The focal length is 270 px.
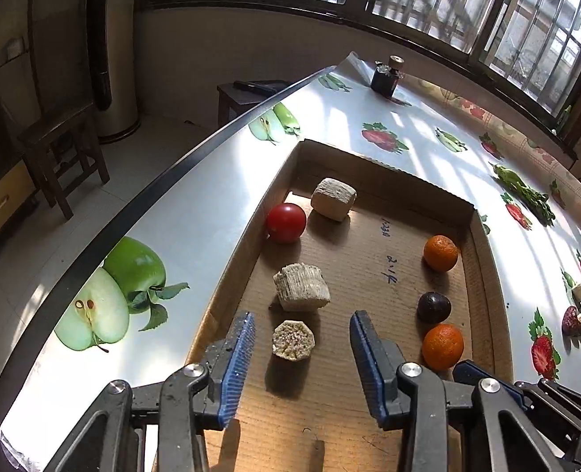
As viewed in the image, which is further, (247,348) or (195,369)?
(247,348)

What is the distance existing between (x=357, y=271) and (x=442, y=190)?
133mm

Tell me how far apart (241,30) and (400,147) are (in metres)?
1.237

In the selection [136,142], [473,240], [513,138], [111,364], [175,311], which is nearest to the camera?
[111,364]

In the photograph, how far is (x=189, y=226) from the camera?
19.6cm

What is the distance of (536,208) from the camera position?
359 millimetres

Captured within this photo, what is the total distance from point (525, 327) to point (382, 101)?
480mm

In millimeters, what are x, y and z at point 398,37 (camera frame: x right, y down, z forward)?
(463, -894, 904)

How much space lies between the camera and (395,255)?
0.223 meters

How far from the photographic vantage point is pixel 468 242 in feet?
0.787

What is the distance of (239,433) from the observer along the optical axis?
121 millimetres

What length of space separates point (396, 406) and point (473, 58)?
1.469 metres

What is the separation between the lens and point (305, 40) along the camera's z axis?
3.417 feet

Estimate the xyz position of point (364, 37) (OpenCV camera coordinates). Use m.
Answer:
(0.317, -0.888, 0.943)

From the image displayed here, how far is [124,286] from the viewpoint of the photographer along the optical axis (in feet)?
0.503

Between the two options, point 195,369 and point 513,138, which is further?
point 513,138

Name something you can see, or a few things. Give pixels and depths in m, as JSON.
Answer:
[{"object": "pale corn-cob chunk", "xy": [333, 199], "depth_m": 0.217}, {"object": "bigger cob chunk", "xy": [302, 287], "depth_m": 0.158}, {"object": "cardboard tray", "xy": [488, 257], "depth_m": 0.204}, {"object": "tomato", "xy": [286, 222], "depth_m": 0.196}]

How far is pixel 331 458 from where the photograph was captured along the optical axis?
11.7 centimetres
